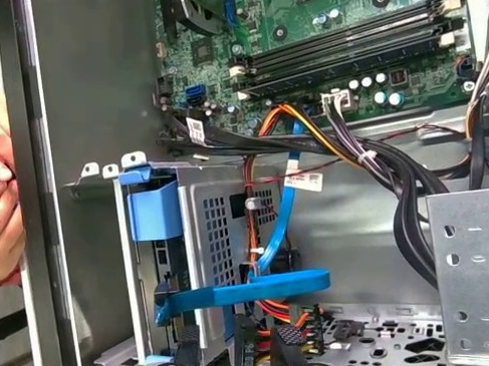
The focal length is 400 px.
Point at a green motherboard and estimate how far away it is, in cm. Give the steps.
Position in the image: (315, 20)
Edge pixels: (157, 39), (470, 39)
Size in the image = 470 - 157 = 313 px
Actual size ≈ 25.3 cm
Depth = focal length · actual size / size in the image = 400 · 25.3 / 313 = 32.3 cm
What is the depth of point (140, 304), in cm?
22.5
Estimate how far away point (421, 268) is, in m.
0.18
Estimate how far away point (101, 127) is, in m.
0.29
